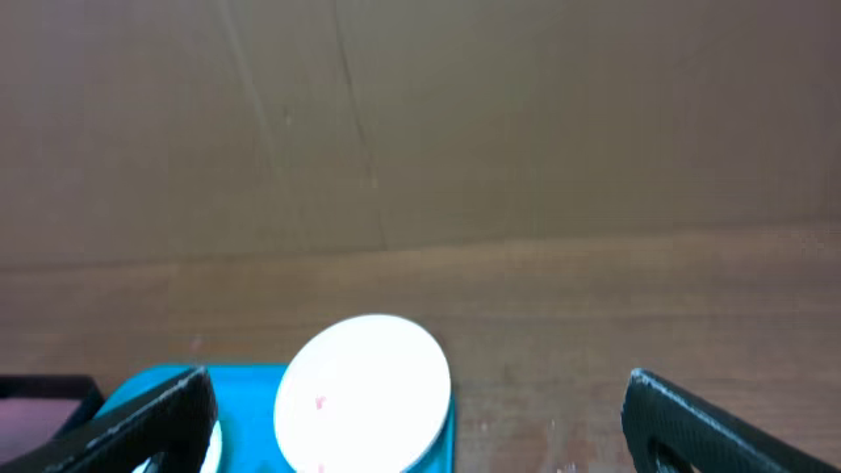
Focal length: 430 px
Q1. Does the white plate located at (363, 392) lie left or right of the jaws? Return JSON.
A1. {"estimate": "left"}

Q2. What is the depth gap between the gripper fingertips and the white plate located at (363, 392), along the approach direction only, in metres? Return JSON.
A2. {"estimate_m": 0.280}

